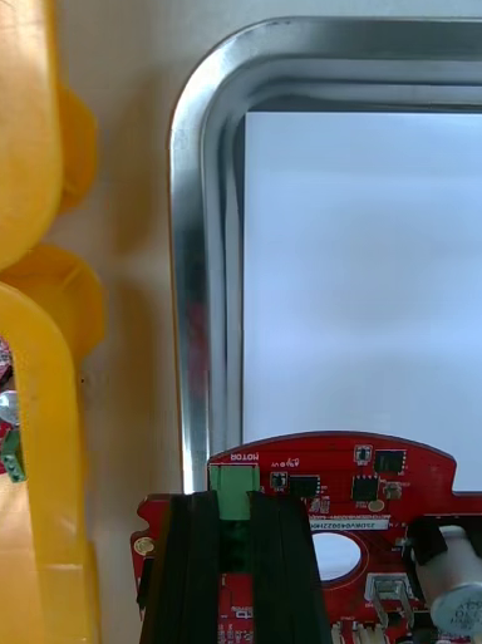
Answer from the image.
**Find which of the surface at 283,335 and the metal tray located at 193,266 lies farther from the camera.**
surface at 283,335

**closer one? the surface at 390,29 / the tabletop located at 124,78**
surface at 390,29

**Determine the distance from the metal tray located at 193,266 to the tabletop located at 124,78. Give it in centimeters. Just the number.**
7

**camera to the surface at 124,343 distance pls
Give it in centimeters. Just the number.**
20

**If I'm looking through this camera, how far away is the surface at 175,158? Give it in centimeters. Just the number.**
15

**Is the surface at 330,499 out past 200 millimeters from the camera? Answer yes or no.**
no

